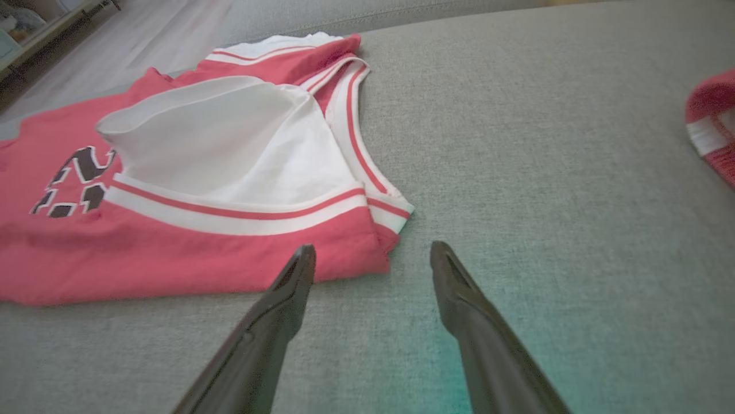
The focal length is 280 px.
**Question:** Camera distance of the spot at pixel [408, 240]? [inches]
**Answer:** 5.5 inches.

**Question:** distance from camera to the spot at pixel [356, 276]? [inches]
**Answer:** 5.3 inches.

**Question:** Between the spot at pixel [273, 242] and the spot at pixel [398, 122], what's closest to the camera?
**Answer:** The spot at pixel [273, 242].

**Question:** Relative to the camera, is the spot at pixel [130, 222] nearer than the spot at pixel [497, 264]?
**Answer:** No.

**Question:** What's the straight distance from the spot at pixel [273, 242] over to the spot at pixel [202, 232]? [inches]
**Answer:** 1.5 inches.

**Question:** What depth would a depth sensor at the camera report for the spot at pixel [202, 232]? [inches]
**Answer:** 5.7 inches.

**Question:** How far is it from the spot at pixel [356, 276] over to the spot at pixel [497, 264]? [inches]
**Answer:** 2.6 inches.

